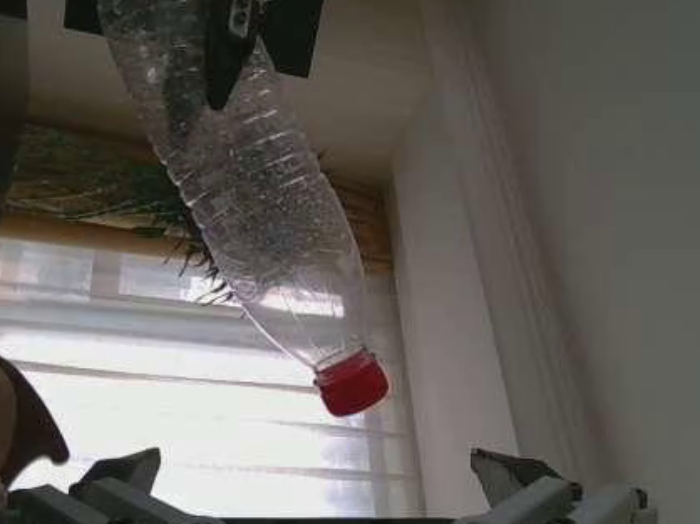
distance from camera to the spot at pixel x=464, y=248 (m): 2.53
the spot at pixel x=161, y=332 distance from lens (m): 2.75
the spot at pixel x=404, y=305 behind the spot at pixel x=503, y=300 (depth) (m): 0.70
